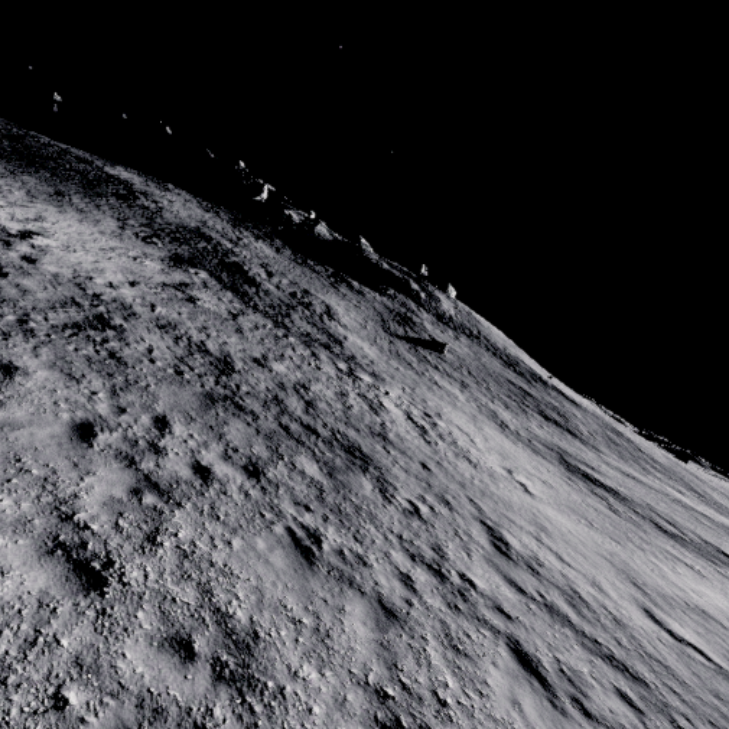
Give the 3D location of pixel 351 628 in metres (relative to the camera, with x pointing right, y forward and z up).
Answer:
(-0.17, 5.92, -3.54)

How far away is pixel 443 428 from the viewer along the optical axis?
21.5 metres

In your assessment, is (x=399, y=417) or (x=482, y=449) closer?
(x=399, y=417)

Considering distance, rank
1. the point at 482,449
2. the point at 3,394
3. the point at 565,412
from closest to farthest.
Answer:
the point at 3,394, the point at 482,449, the point at 565,412

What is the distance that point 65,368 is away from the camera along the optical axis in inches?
390

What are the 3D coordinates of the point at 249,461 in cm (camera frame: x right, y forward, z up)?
(-235, 949, -202)

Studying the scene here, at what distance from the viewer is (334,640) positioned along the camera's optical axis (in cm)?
558

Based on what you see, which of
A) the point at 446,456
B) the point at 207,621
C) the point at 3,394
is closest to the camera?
the point at 207,621

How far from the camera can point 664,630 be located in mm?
10648

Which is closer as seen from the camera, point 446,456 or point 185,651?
point 185,651

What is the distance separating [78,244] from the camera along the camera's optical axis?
22.1 m

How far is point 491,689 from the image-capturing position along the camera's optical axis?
5940 mm

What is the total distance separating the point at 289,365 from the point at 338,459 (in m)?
7.93

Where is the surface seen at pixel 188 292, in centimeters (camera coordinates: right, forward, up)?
(-857, 2344, 343)

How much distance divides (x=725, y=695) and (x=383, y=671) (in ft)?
28.1

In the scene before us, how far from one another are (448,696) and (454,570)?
133 inches

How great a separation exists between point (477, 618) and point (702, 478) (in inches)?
3214

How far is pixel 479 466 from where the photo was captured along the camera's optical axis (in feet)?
59.2

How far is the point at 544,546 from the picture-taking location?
1260 centimetres

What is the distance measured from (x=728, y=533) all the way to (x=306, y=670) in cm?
4111

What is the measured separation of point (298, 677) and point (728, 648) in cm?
1300

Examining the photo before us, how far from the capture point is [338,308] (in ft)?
130
